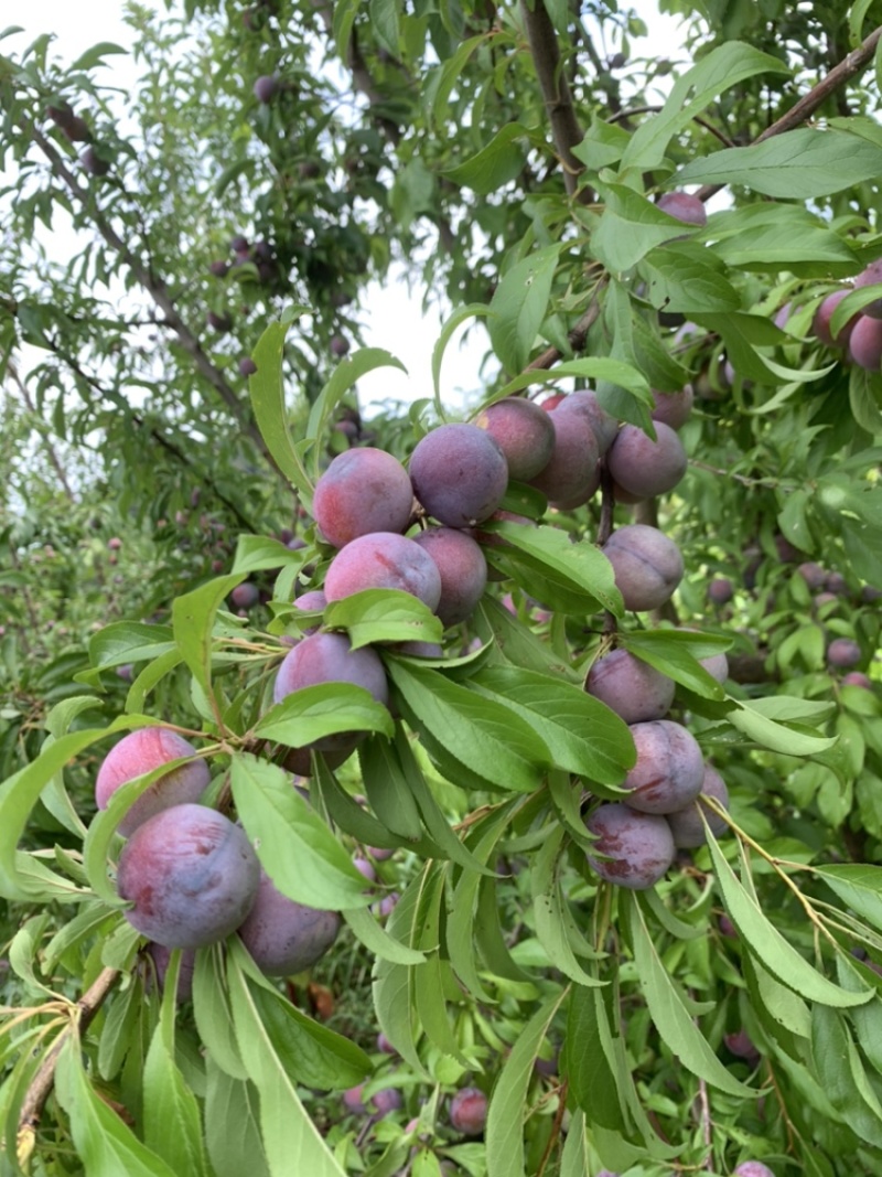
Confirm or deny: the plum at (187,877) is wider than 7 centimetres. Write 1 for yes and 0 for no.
0
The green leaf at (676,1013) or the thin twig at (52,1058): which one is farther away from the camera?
the green leaf
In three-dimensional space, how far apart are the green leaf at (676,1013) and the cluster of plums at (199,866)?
~21.1 centimetres
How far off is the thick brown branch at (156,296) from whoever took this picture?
~120.6 centimetres
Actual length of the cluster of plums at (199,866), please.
~8.8 centimetres
